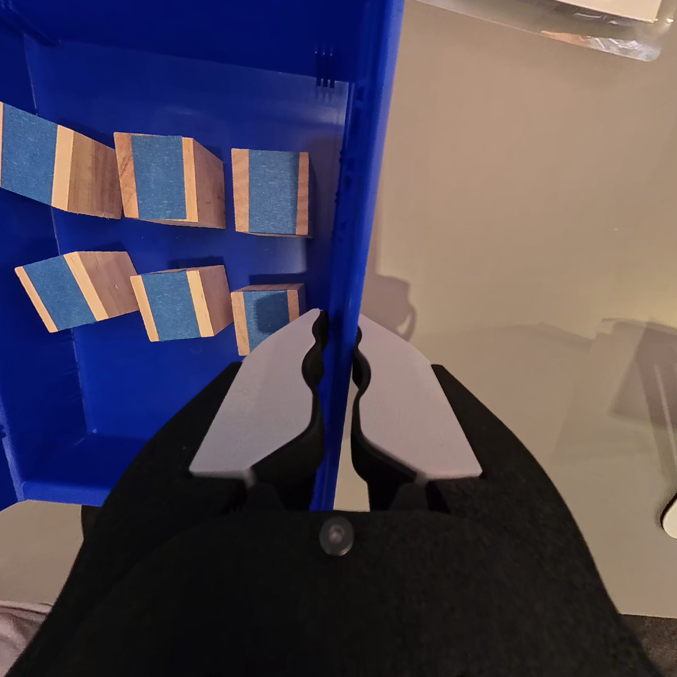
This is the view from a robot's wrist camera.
Distance, pixel <504, 165> to pixel <177, 59>, in centimetres? Reply in plain English. -> It's about 20.2 centimeters.
Which sits closer to the camera, pixel <128, 326> or pixel <504, 165>, in this frame? Reply in plain English. -> Pixel <504, 165> is closest.
Which is nearest the camera out of pixel <662, 647> and pixel <177, 59>? Reply in plain English. -> The nearer one is pixel <177, 59>.
Judging by depth only, is pixel <498, 592> nearer to the viewer than pixel <304, 426>? True or false? -> True
Where along the depth axis is pixel <11, 7>, counting from the camera, in centimetres? Reply in plain English. -> About 13.7 centimeters from the camera.
